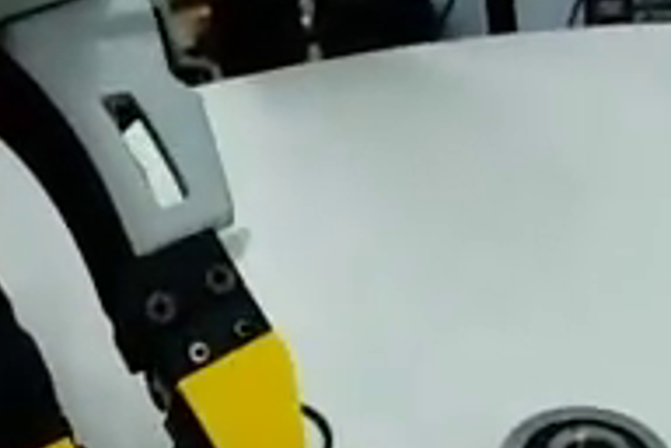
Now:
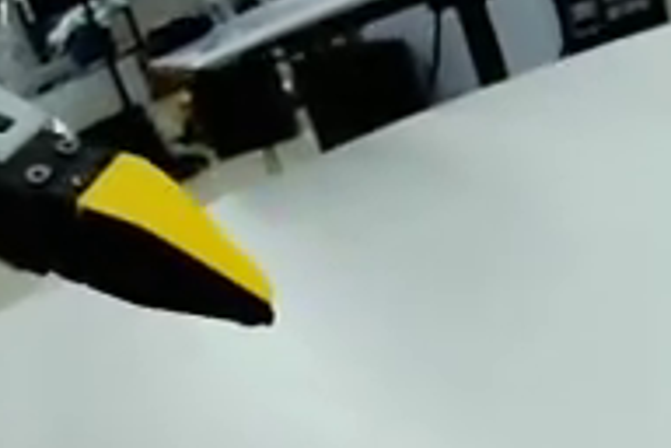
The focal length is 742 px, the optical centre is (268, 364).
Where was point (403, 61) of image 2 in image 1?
[424, 10]
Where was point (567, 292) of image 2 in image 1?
[520, 185]
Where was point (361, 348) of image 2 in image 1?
[338, 194]
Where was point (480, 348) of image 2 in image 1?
[437, 208]
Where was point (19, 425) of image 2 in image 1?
[26, 217]
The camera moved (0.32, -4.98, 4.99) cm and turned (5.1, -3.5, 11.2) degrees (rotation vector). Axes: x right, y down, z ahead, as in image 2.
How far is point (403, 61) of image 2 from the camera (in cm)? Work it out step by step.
In image 1: (424, 10)
Lens distortion: too large to triangulate
Estimated depth ≈ 200.8 cm
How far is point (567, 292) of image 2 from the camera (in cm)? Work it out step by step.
In image 1: (520, 185)
Lens distortion: too large to triangulate
Estimated depth ≈ 27.8 cm
